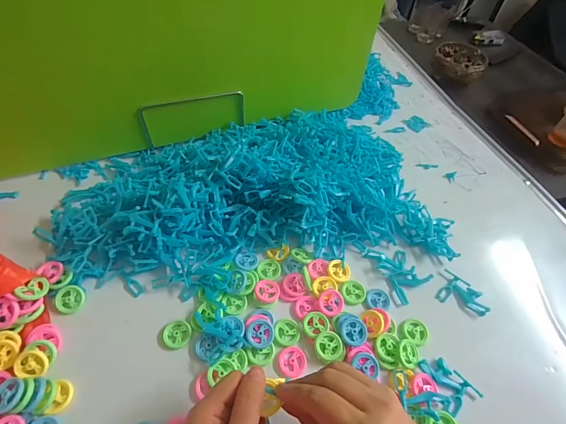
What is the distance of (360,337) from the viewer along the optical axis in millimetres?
353

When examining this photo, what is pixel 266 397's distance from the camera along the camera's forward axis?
0.273 m

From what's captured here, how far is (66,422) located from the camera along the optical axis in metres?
0.298

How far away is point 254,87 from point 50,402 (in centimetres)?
58.2

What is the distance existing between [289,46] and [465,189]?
40.7 centimetres

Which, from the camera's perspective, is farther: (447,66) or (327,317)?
(447,66)

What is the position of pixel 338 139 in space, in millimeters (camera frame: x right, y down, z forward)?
(86, -113, 505)

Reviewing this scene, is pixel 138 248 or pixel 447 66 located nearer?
pixel 138 248

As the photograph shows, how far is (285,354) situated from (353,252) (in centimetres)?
15.9

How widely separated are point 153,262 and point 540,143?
0.836 metres

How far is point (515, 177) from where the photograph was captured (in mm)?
529

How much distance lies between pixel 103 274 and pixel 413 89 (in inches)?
25.66

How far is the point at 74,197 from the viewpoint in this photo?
17.17 inches

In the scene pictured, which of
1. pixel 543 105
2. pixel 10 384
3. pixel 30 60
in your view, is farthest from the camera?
pixel 543 105

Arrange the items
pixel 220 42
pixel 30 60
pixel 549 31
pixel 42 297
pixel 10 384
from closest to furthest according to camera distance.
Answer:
pixel 10 384, pixel 42 297, pixel 30 60, pixel 220 42, pixel 549 31

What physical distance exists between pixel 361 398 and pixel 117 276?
299mm

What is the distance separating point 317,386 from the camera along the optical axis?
24.9 centimetres

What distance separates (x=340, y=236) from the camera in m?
0.430

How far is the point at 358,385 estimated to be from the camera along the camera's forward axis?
24.4cm

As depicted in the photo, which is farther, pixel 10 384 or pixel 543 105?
pixel 543 105

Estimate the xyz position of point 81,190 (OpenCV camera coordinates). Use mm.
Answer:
(-276, -30, 446)

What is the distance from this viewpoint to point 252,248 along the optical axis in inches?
16.49

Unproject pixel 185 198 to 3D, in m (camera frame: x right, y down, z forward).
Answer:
(-0.115, -0.016, 0.384)
